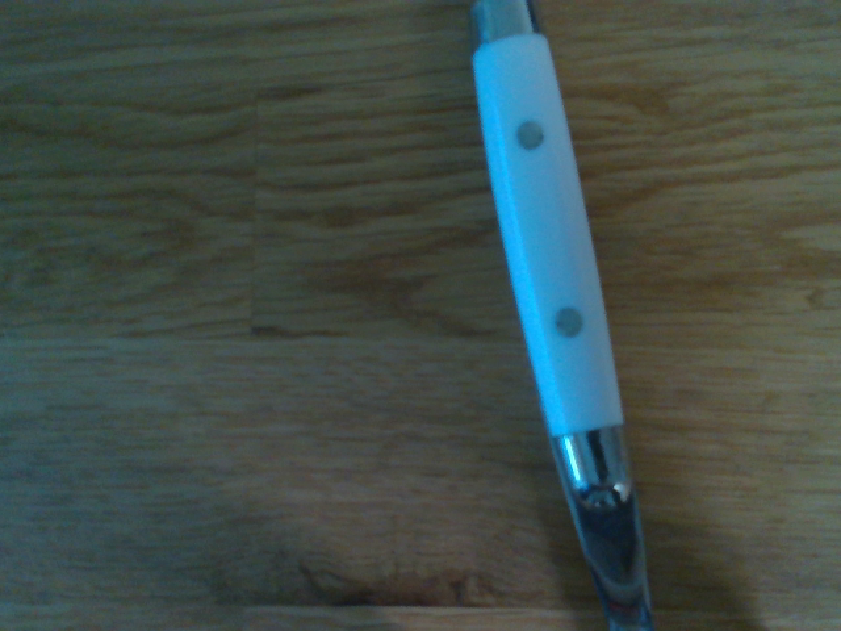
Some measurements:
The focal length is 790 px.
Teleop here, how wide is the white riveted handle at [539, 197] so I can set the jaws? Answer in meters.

0.016 meters

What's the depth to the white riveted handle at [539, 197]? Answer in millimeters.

145 millimeters

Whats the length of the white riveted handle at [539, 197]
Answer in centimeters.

7.4 centimeters

